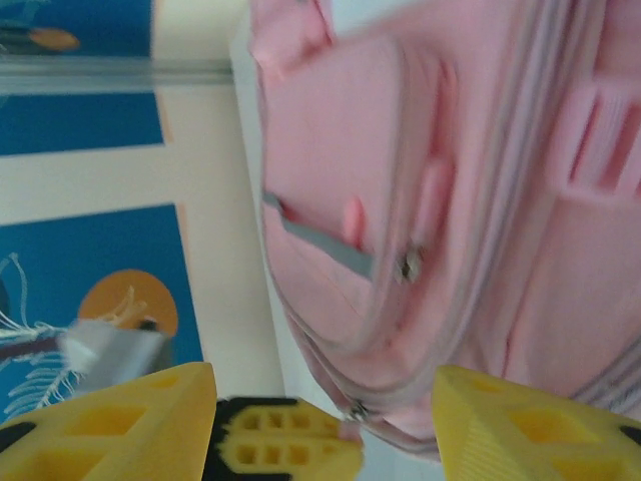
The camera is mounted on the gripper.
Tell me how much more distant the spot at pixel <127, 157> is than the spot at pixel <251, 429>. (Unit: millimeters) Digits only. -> 500
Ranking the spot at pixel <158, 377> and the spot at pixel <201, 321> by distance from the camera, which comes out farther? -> spot at pixel <201, 321>
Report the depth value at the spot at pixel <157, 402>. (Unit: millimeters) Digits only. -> 70
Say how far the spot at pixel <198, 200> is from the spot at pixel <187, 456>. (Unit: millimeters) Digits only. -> 706
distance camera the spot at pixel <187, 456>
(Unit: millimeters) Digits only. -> 77
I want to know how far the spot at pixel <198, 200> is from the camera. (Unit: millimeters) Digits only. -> 744
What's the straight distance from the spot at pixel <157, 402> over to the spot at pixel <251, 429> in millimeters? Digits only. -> 142
